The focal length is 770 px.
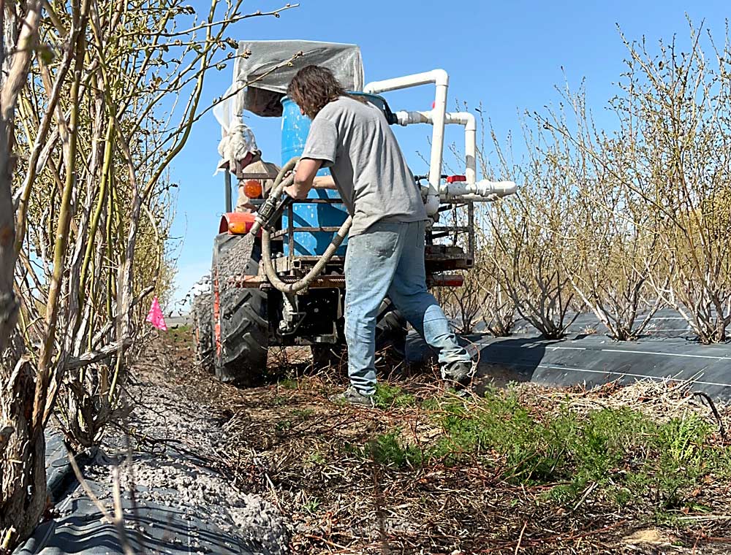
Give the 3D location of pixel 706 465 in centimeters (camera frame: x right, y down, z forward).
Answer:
(125, 69, 280)

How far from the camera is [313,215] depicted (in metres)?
4.98

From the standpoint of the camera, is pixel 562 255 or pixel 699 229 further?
pixel 562 255

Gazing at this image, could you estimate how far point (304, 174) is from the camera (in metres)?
4.14

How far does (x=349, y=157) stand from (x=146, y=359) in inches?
133

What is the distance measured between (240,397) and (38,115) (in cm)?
270

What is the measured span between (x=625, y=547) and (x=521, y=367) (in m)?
3.49

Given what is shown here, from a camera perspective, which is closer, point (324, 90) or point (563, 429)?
point (563, 429)

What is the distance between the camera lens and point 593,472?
8.66 feet

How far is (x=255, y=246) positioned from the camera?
520cm

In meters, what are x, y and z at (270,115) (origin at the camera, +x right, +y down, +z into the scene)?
(-0.75, -1.28, 6.05)

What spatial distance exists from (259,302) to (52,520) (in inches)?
127

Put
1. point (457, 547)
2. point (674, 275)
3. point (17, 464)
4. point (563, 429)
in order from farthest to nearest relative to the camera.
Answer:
point (674, 275), point (563, 429), point (457, 547), point (17, 464)

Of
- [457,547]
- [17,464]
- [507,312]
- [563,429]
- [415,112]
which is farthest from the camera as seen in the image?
[507,312]

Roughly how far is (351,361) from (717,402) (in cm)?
190

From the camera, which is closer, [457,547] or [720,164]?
[457,547]

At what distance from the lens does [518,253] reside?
7.07 metres

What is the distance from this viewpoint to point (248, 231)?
5.27 metres

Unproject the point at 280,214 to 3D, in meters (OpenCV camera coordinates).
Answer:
(-0.51, -0.38, 4.62)

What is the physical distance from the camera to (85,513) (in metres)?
1.75

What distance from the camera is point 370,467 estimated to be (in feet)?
9.27

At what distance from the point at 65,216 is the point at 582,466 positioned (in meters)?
1.94

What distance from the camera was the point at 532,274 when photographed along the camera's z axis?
7.43 meters
